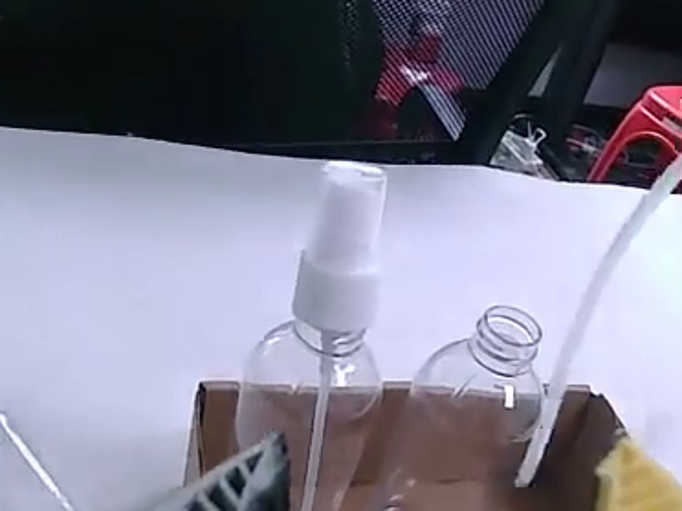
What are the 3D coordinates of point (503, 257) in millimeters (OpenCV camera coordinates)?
(115, 1, 585)

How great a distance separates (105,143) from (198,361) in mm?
225

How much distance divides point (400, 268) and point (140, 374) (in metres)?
0.190

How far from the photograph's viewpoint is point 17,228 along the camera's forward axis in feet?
1.682

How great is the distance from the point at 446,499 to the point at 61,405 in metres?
0.194

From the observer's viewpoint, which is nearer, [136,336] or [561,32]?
[136,336]

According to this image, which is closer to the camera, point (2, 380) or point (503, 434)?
point (503, 434)

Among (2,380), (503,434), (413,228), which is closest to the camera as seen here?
(503,434)

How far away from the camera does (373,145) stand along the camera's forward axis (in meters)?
0.819

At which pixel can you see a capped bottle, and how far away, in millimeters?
[319, 374], 261 millimeters

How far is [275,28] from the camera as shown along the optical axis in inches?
28.62

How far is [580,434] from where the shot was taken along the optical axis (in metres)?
0.368

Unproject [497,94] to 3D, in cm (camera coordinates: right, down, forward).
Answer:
(15.1, -15.5, 80.1)

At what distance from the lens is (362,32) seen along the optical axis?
74.4cm

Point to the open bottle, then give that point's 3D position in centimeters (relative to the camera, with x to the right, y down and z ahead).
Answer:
(486, 394), at (5.1, 4.9, 28.9)

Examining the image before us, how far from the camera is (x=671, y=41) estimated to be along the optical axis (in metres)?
2.195

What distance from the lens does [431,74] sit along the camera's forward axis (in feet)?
2.582

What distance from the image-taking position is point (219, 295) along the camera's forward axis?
0.494 m

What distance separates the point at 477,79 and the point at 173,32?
0.286m
